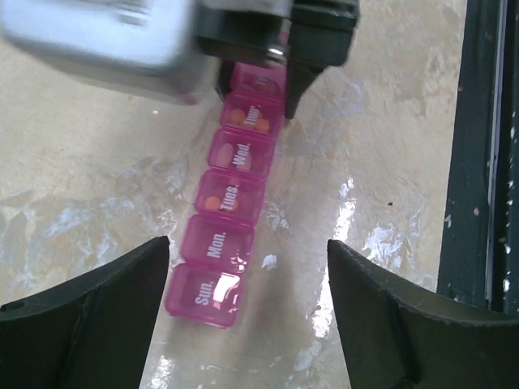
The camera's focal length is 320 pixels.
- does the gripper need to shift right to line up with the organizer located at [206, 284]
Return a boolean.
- false
